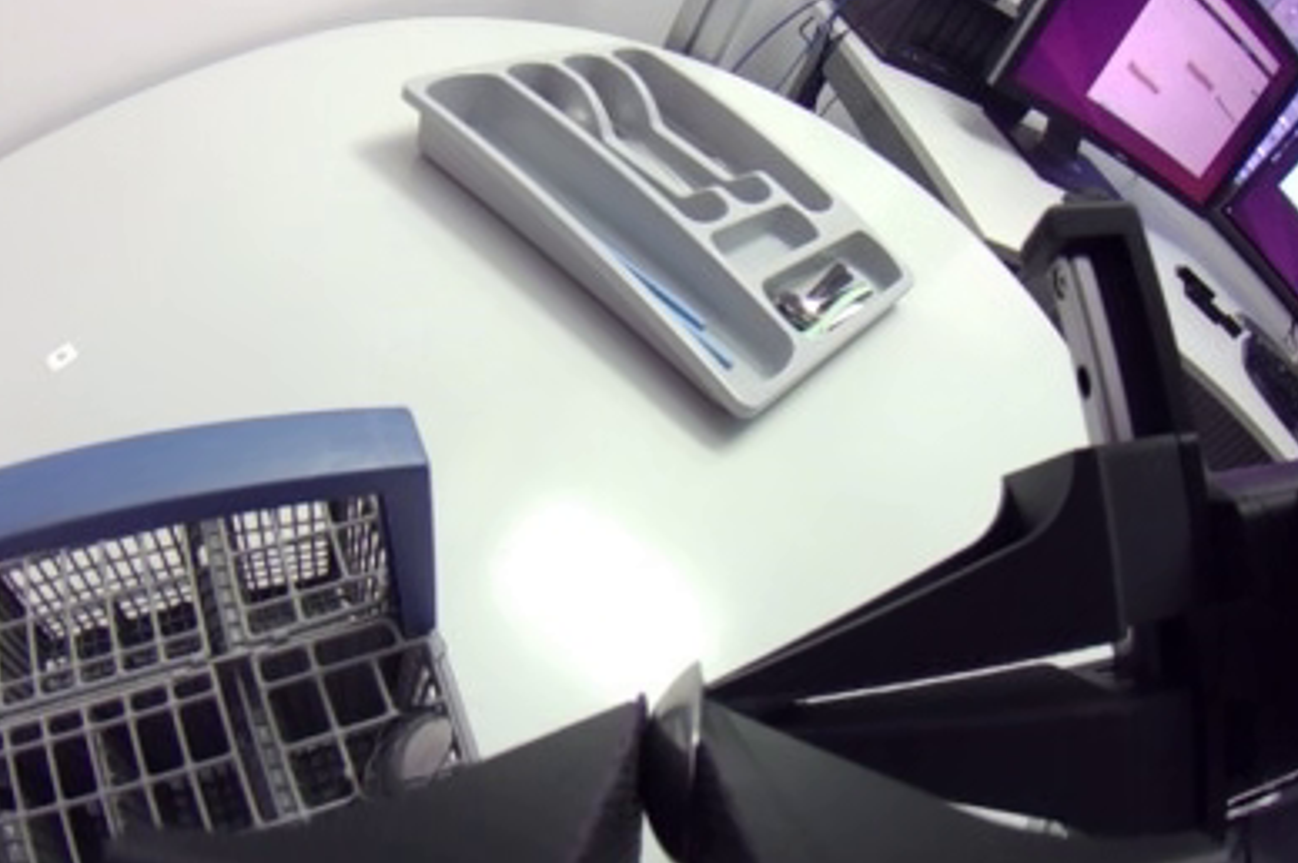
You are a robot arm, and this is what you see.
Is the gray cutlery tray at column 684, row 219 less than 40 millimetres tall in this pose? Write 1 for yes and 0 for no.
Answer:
0
